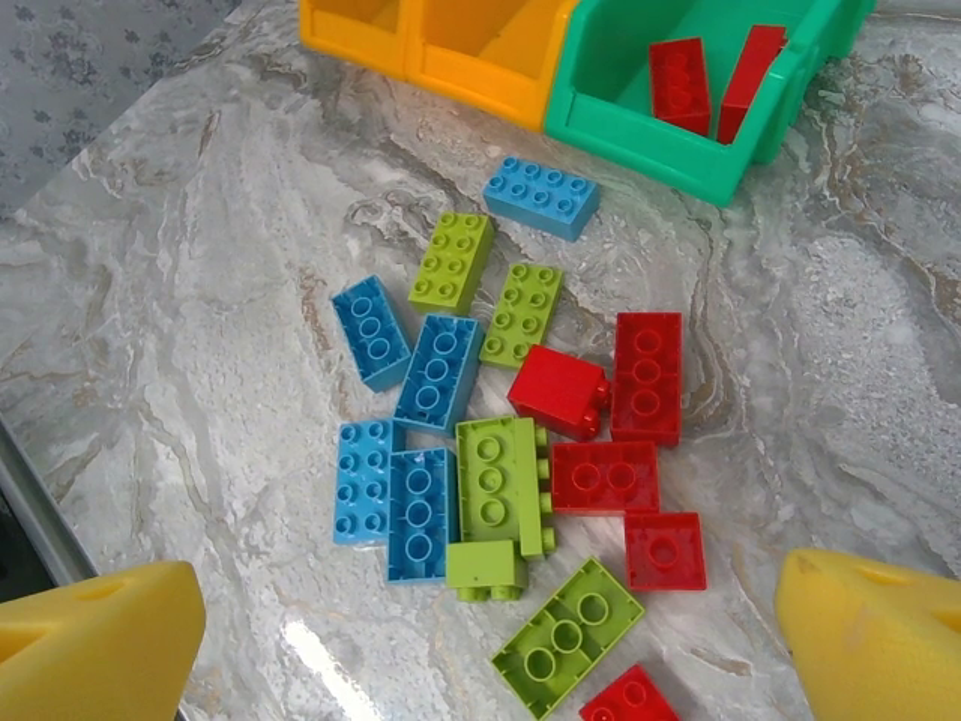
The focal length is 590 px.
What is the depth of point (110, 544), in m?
0.352
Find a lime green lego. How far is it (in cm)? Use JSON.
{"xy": [592, 612], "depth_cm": 25.4}
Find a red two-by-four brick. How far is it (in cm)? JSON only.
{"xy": [598, 479], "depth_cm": 26.9}
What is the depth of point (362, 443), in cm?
31.4
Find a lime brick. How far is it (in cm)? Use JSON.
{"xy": [532, 286], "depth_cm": 33.8}
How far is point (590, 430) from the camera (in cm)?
28.4
